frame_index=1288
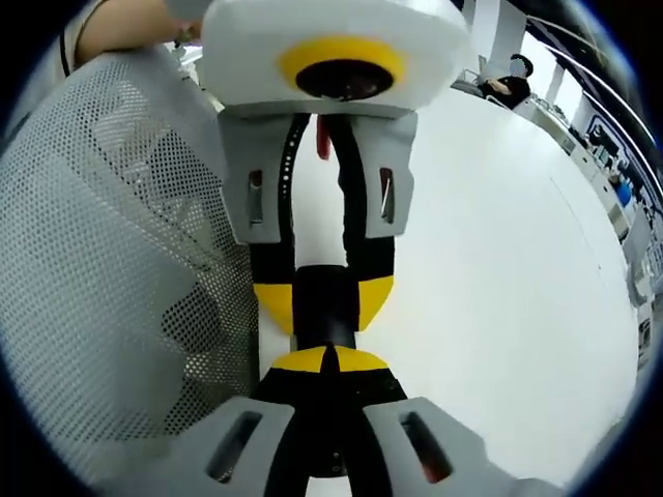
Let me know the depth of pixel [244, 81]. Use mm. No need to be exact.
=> The camera is separated from pixel [244, 81] by 42 millimetres.
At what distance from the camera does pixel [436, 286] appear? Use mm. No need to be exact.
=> The estimated depth of pixel [436, 286] from the camera is 164 millimetres.
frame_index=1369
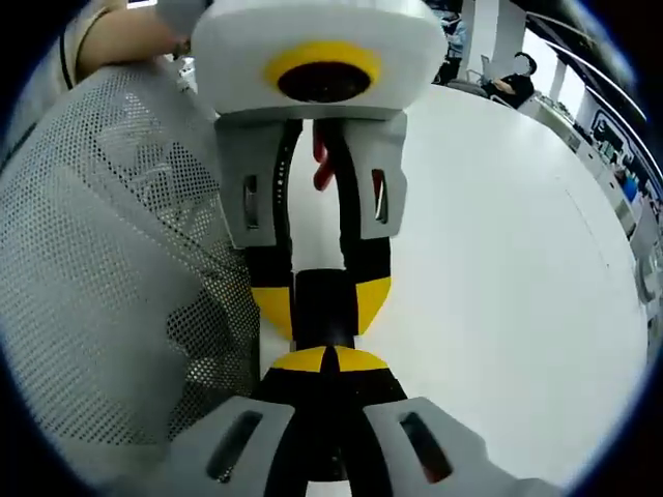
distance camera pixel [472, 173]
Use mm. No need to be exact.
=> Measured from the camera, pixel [472, 173] is 238 millimetres away.
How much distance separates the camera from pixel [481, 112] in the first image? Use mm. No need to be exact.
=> Pixel [481, 112] in the first image has a depth from the camera of 398 millimetres.
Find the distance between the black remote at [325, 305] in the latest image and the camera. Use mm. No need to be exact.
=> The estimated depth of the black remote at [325, 305] in the latest image from the camera is 138 millimetres.
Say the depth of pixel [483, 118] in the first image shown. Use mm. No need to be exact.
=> Pixel [483, 118] in the first image shown has a depth from the camera of 372 millimetres.
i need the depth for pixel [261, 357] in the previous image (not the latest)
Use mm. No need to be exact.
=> Seen from the camera, pixel [261, 357] in the previous image (not the latest) lies at a depth of 135 millimetres.
